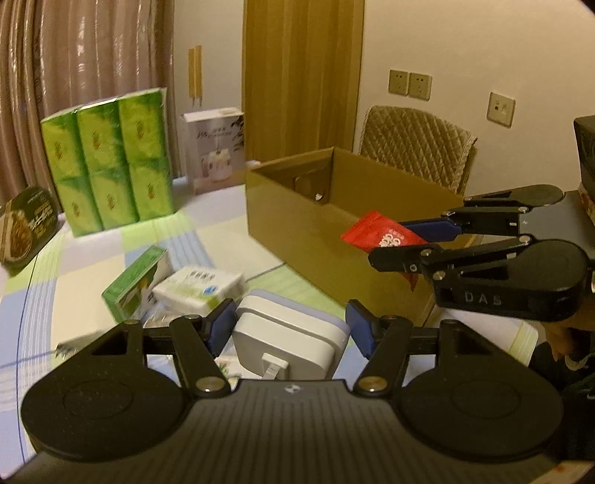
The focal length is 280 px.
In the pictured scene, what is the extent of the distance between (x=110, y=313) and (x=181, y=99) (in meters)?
1.135

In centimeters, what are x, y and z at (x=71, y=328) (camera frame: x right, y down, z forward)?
(-30.9, 12.8, 28.2)

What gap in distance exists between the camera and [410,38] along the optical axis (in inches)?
27.56

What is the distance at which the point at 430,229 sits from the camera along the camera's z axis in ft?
0.620

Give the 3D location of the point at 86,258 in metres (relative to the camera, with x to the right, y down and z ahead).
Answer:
(-0.379, 0.039, 0.407)

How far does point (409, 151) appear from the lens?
827 mm

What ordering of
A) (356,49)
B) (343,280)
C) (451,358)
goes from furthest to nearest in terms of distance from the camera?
(356,49)
(343,280)
(451,358)

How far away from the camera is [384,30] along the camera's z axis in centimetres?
75.9

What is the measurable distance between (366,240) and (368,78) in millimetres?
960

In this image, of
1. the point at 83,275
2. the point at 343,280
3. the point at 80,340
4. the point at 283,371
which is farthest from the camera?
the point at 83,275

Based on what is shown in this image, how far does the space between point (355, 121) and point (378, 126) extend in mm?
164

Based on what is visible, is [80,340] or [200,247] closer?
[80,340]

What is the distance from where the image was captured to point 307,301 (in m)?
0.371

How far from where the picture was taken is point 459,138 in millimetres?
670

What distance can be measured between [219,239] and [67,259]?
12.22 inches

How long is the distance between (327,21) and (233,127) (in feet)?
1.818

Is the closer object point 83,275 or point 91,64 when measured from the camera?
point 83,275

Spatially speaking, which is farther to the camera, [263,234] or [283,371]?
[263,234]

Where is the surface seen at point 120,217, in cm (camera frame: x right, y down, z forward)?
(-35.1, -4.1, 49.0)

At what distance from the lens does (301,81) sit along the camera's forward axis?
790mm

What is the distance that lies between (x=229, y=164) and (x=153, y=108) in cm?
24.3

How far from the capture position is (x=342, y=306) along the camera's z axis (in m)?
0.359

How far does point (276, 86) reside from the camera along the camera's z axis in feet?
2.459
